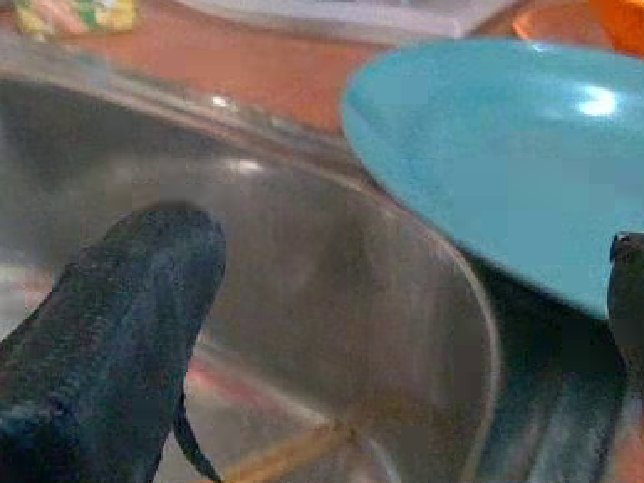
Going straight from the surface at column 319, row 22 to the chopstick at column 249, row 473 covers 11 inches.
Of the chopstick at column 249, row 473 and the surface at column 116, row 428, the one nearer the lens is the surface at column 116, row 428.
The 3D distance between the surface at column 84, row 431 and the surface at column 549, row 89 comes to 12 inches.
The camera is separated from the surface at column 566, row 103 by 13 inches.
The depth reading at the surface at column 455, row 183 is 10 inches.
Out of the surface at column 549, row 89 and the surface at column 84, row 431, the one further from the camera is the surface at column 549, row 89.
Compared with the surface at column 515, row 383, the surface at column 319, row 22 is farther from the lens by 9 inches.
